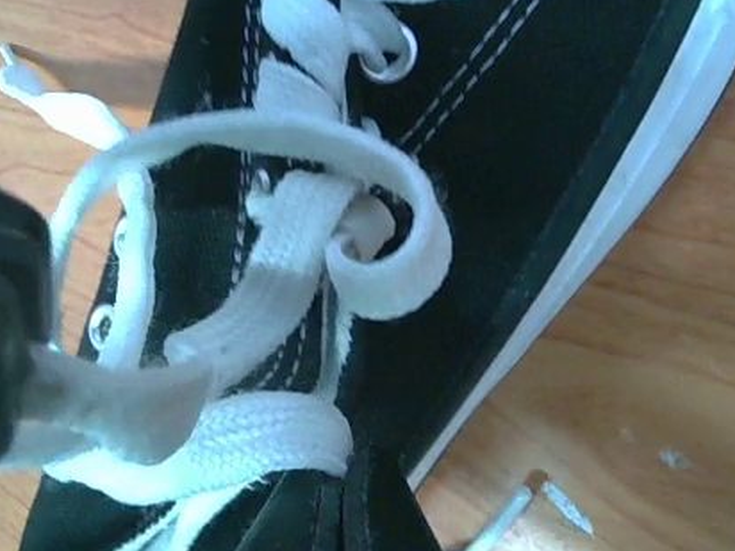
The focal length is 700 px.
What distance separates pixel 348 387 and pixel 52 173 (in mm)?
123

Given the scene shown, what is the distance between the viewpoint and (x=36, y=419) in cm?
5.0

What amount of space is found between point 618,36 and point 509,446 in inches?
2.82

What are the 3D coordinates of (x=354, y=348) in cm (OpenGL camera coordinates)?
(-0.2, -1.0, -9.9)

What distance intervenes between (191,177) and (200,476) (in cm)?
5.2

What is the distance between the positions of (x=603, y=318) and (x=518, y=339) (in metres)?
0.022

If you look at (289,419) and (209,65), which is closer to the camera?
(289,419)

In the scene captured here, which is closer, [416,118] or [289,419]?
[289,419]

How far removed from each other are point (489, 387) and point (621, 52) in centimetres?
5.3

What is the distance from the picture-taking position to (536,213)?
0.098 meters

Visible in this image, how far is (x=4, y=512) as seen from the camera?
0.639 feet

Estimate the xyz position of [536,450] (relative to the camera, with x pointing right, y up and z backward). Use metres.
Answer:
(0.029, -0.030, -0.125)

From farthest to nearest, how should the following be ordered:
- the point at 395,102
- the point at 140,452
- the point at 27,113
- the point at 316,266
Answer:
the point at 27,113
the point at 395,102
the point at 316,266
the point at 140,452

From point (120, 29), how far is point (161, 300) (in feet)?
0.283

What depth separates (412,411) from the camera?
10.7cm

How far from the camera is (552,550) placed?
0.406ft

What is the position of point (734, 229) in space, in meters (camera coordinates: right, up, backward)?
(0.057, 0.007, -0.109)

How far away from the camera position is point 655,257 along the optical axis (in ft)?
0.376

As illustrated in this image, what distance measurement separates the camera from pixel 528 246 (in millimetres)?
99

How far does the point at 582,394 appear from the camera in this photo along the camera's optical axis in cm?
12.1

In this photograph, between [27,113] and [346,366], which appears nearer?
[346,366]

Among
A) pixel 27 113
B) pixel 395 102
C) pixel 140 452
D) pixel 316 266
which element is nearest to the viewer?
pixel 140 452

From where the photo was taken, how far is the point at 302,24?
0.304 ft
